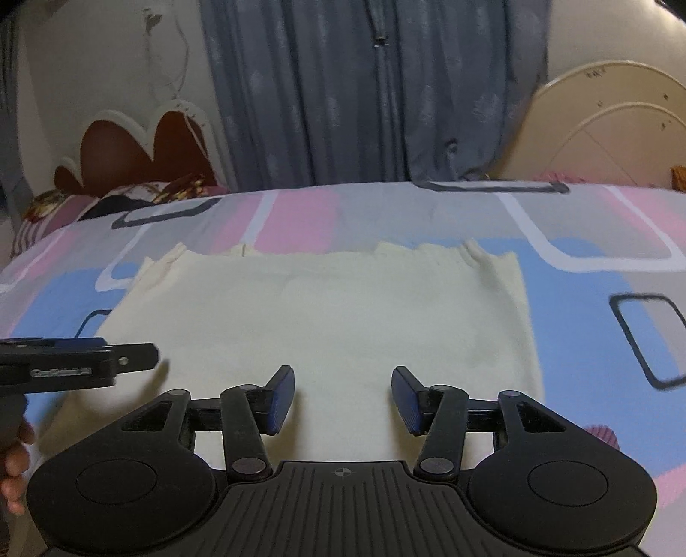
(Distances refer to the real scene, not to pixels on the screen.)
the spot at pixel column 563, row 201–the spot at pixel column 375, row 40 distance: 0.985 metres
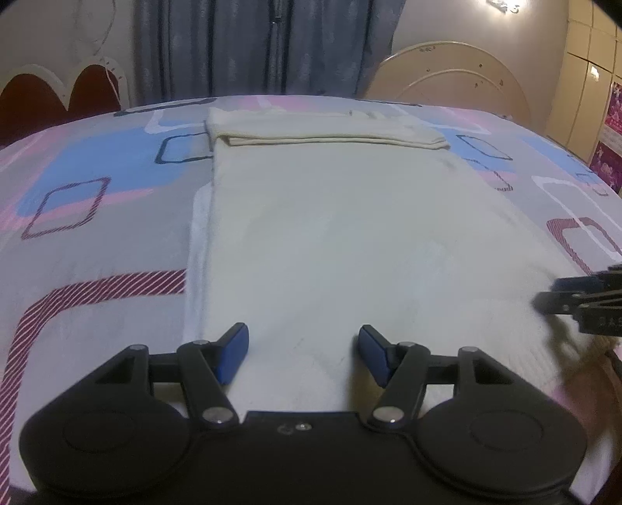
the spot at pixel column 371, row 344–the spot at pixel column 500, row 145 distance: 0.571 metres
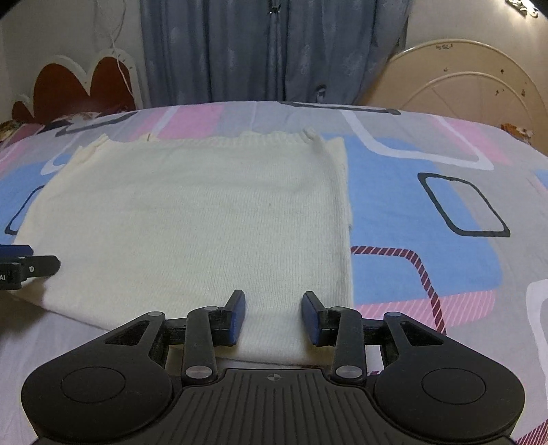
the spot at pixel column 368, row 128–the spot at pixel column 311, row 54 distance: 0.916 metres
